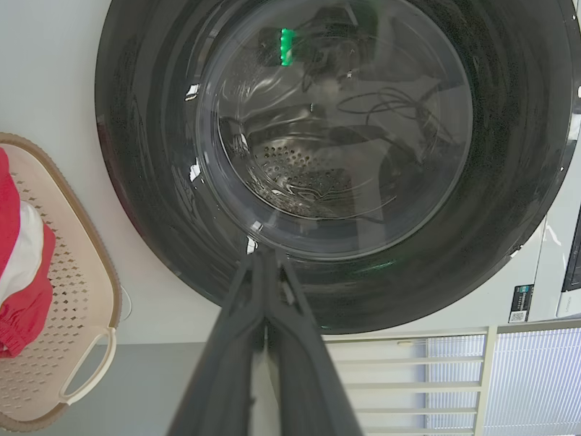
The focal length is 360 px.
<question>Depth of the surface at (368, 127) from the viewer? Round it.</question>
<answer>The surface at (368, 127) sits 38 cm from the camera.</answer>
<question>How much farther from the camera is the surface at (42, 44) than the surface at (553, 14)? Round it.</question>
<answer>The camera's distance to the surface at (42, 44) is greater than its distance to the surface at (553, 14) by 7 cm.</answer>
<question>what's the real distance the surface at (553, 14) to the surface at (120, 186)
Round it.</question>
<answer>A straight line from the surface at (553, 14) to the surface at (120, 186) would be 43 cm long.</answer>
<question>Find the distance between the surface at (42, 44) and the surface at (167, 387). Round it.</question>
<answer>The straight-line distance between the surface at (42, 44) and the surface at (167, 387) is 73 cm.</answer>
